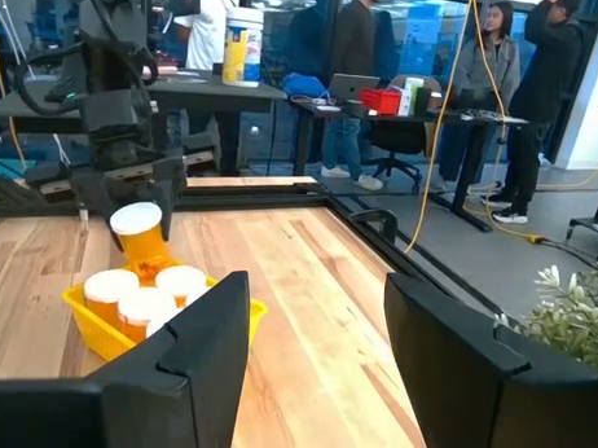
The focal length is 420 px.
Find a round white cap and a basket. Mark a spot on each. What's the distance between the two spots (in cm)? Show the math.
Round white cap: at (144, 306), depth ≈ 34.3 cm
Basket: at (108, 342), depth ≈ 34.9 cm
Gap in the image plane ≈ 4.5 cm
Depth gap = 34.9 - 34.3 = 0.6 cm
Distance = sqrt(gap in the image plane^2 + depth gap^2) = sqrt(4.5^2 + 0.6^2) = 4.5 cm
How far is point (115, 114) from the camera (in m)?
0.373
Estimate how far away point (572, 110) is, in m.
4.003
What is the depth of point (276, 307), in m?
0.481
